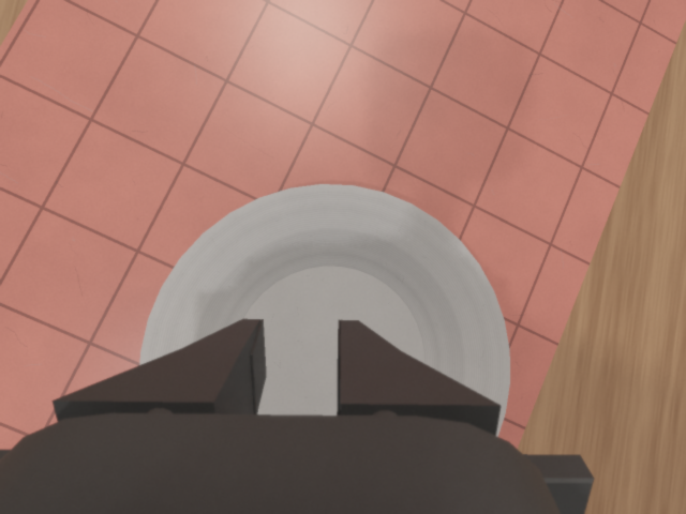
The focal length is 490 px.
How far is the plate at pixel (328, 278) from me, looking through this camera? Use a full sentence.
Answer: The picture puts the plate at pixel (328, 278) at a depth of 20.6 cm.
Say the depth of the spot at (223, 201). Use a full sentence.
Answer: The distance from the camera to the spot at (223, 201) is 20.6 cm.
So how far away from us is the spot at (273, 102) in this picture? Use a full sentence.
Answer: Relative to the camera, the spot at (273, 102) sits at a depth of 21.2 cm.
Determine whether the spot at (513, 167) is located at a distance greater than 43 cm from the camera.
Answer: No
Depth to the spot at (258, 116), please. Use a full sentence.
Answer: The spot at (258, 116) lies at roughly 21.0 cm from the camera.
